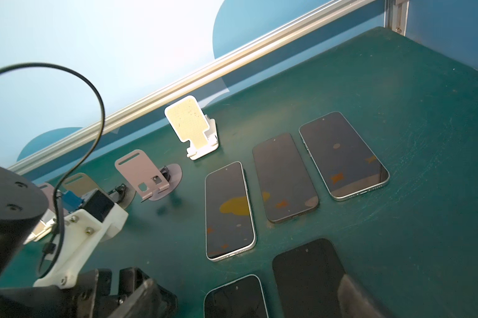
The flat-lying phone seen at (230, 224) sits thirty centimetres from the camera.
The span of the flat-lying phone seen at (230, 224) from edge to edge is seven centimetres.
